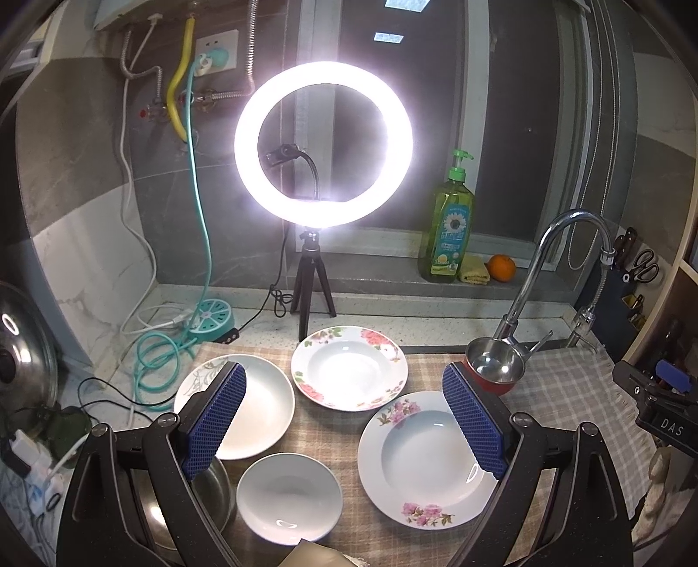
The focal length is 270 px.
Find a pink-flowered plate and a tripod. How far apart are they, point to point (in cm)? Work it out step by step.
Pink-flowered plate: at (347, 369), depth ≈ 42.8 cm
Tripod: at (311, 261), depth ≈ 46.8 cm
Offset across the image ≈ 19.2 cm
Depth offset = 46.8 - 42.8 = 4.0 cm
Straight-line distance = √(offset across the image² + depth offset²) = √(19.2² + 4.0²) = 19.6 cm
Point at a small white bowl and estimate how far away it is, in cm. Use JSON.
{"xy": [289, 496], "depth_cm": 23.6}
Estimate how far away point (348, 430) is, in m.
0.335
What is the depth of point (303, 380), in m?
0.378
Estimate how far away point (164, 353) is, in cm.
45.4
